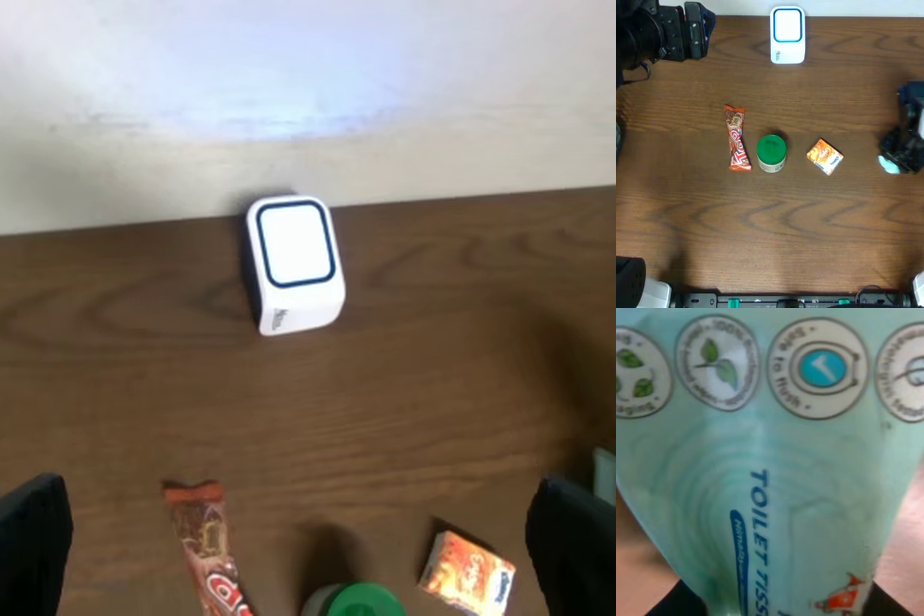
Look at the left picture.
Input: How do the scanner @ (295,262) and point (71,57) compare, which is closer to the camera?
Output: point (71,57)
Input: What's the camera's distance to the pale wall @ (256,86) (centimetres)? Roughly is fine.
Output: approx. 48 cm
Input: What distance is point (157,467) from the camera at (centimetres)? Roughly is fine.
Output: approx. 49 cm
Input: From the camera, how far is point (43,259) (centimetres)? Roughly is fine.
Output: approx. 56 cm
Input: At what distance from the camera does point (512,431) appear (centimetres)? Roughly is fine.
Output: approx. 60 cm
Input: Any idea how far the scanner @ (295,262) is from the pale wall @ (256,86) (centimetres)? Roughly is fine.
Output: approx. 17 cm
